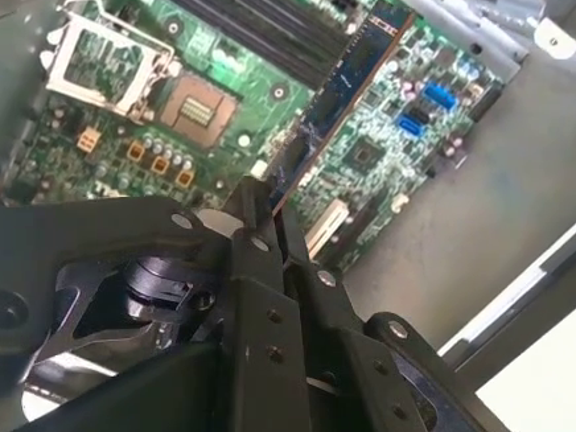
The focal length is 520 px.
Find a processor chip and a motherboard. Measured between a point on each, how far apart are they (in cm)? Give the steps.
Processor chip: at (200, 110), depth ~ 33.5 cm
Motherboard: at (206, 57), depth ~ 31.9 cm
Difference across the image ~ 2.9 cm
Depth difference = 33.5 - 31.9 = 1.6 cm
Total distance = sqrt(difference across the image**2 + depth difference**2) = sqrt(2.9**2 + 1.6**2) = 3.3 cm
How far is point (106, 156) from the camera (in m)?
0.352
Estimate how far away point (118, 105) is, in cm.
32.7
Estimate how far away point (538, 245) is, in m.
0.248
